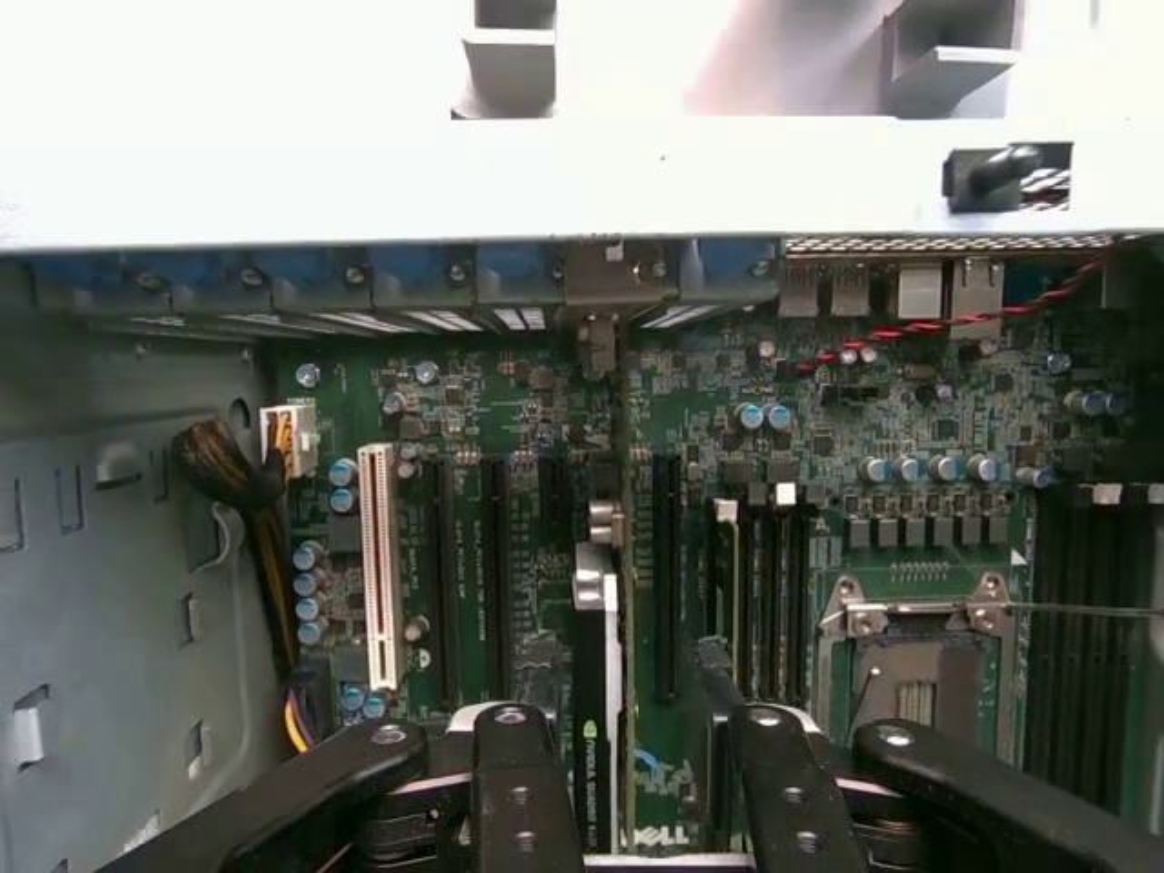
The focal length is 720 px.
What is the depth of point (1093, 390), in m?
0.261
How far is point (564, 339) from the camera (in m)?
0.253
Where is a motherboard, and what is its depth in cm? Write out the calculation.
Position in the image: (813, 482)
Opposite edges: (299, 628), (1134, 492)
Span in pixels = √((1134 − 299)² + (628 − 492)²) = 846 px
Real span ≈ 29.9 cm
Depth = focal length × real span / span in pixels = 720 × 29.9 / 846 = 25.4 cm
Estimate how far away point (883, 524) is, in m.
0.258
